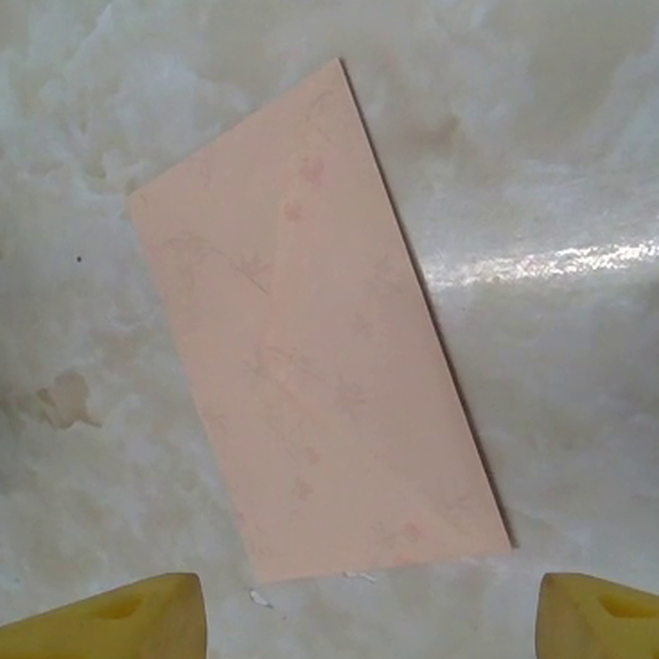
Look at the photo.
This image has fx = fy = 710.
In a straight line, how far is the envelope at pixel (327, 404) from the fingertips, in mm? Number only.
151
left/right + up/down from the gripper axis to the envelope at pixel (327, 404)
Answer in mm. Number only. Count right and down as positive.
-13, 53
